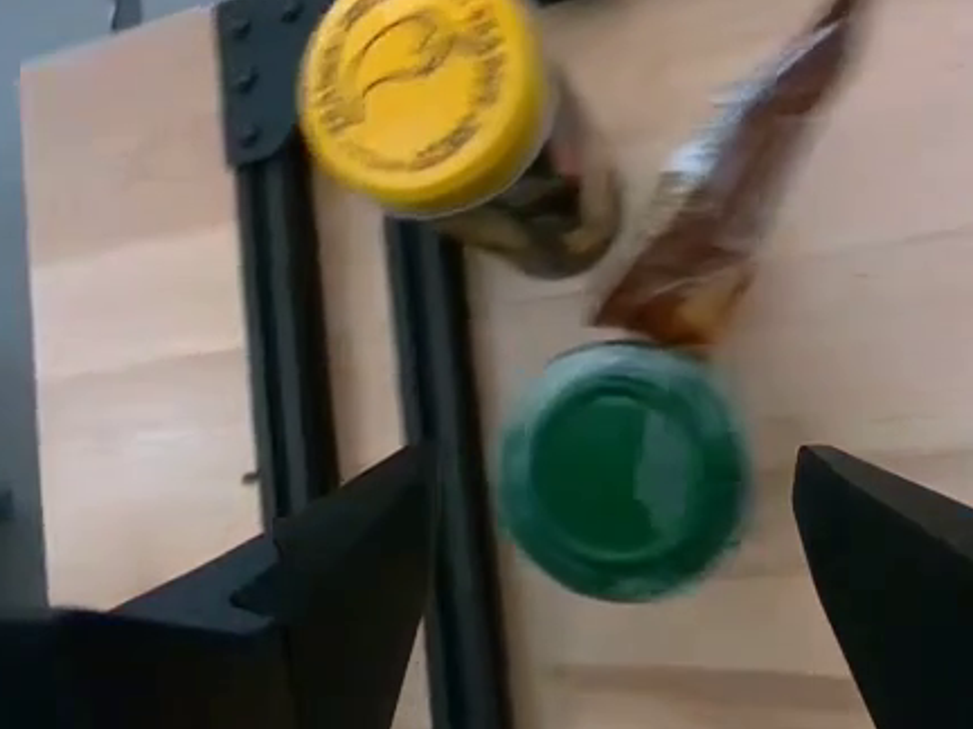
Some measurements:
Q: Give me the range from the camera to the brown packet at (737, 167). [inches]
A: 5.0 in
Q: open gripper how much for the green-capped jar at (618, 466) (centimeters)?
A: 4.4 cm
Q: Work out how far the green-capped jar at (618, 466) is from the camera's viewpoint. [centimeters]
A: 12.5 cm
